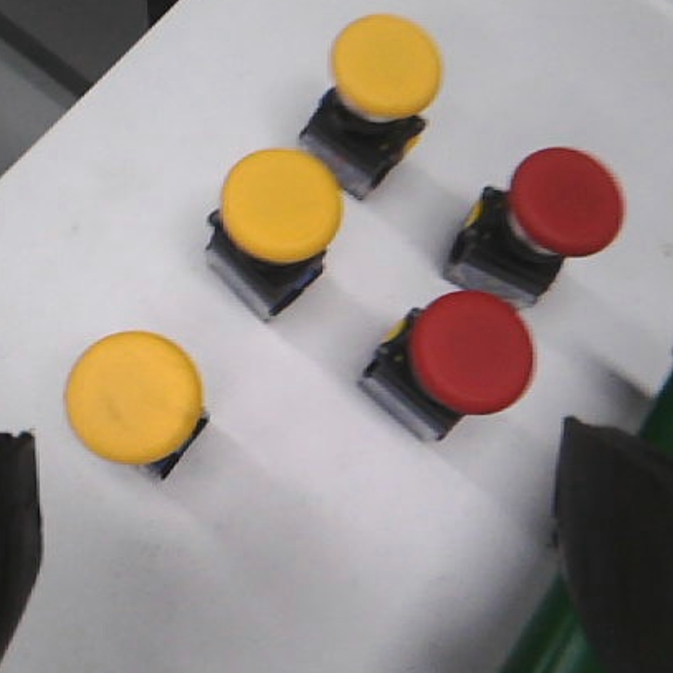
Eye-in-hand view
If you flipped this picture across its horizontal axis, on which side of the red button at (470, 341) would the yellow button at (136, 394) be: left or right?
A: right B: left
B
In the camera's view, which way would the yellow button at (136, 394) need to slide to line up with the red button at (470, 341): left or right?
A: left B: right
B
